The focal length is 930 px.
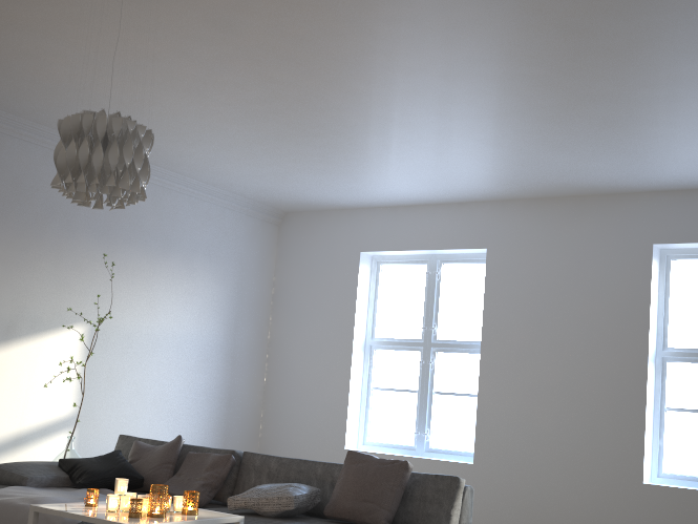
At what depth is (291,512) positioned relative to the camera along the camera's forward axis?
4962mm

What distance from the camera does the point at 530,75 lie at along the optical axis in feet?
15.5

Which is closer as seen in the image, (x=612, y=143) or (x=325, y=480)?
(x=325, y=480)

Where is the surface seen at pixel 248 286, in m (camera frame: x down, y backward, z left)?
(0.22, -8.32, 0.90)

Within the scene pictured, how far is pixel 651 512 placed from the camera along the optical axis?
21.2 ft

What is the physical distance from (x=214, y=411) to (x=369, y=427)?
1357mm

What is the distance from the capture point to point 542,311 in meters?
7.16

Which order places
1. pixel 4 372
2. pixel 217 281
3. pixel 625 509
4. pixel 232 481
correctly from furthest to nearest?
pixel 217 281 → pixel 625 509 → pixel 4 372 → pixel 232 481

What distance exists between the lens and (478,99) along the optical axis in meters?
5.15

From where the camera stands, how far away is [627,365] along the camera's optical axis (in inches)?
265

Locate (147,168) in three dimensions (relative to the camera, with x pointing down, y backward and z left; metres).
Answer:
(-0.35, -3.45, 0.75)

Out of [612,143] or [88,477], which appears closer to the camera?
[88,477]

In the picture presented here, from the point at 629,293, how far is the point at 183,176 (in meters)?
3.57

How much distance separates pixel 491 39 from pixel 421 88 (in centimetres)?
78

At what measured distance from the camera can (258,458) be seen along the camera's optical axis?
18.3 ft

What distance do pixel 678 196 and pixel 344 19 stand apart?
353 cm

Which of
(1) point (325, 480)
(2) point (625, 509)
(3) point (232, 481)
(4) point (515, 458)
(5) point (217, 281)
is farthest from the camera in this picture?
(5) point (217, 281)

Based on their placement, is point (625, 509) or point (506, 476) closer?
point (625, 509)

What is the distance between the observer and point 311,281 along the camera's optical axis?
8397 millimetres

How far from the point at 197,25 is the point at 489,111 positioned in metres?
1.79

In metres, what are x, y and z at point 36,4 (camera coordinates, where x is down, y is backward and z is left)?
(-1.19, -4.33, 1.45)

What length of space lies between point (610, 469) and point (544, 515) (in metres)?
0.61

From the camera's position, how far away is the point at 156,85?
534 centimetres
